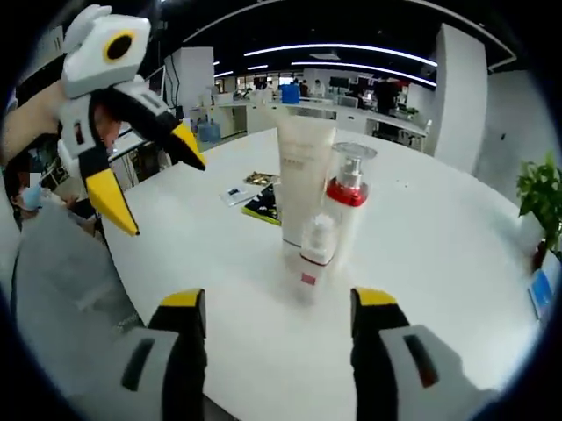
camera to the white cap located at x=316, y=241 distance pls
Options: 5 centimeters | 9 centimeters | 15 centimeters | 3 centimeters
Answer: 15 centimeters
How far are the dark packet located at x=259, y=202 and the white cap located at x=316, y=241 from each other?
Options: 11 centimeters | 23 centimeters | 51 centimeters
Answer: 23 centimeters
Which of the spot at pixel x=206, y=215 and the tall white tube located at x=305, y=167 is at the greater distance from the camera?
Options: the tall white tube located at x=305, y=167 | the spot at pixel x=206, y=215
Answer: the spot at pixel x=206, y=215
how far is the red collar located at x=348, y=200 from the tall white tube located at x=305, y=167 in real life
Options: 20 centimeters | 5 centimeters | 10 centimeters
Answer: 5 centimeters
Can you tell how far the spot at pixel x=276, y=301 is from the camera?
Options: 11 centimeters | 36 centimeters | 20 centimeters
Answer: 20 centimeters
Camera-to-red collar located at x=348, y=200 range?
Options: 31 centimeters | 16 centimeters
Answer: 16 centimeters
